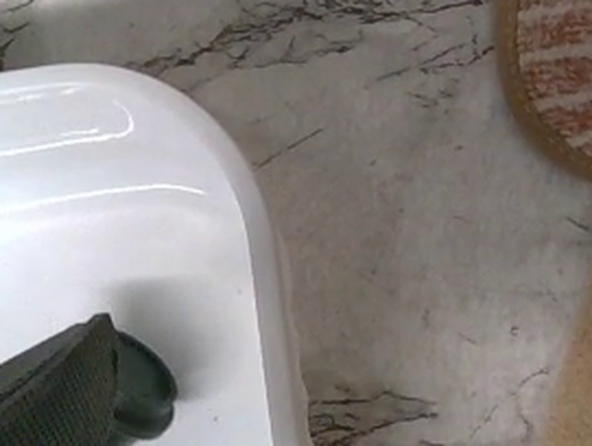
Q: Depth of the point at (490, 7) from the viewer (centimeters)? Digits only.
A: 24.5
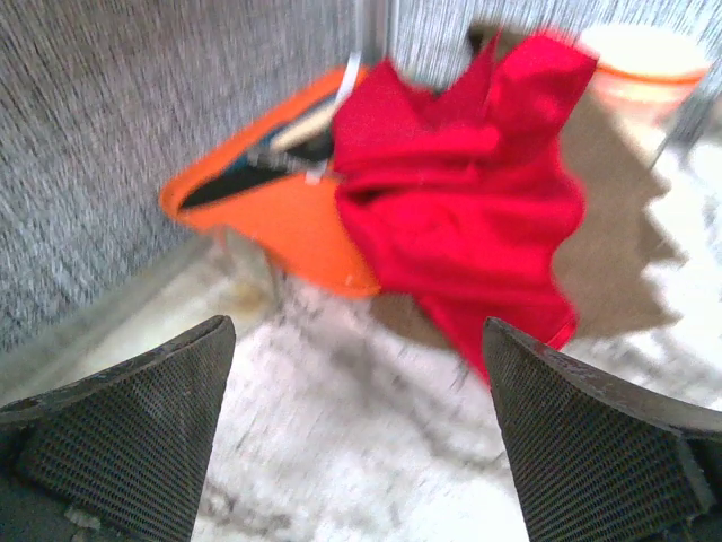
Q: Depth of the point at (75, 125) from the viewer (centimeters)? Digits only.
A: 29.2
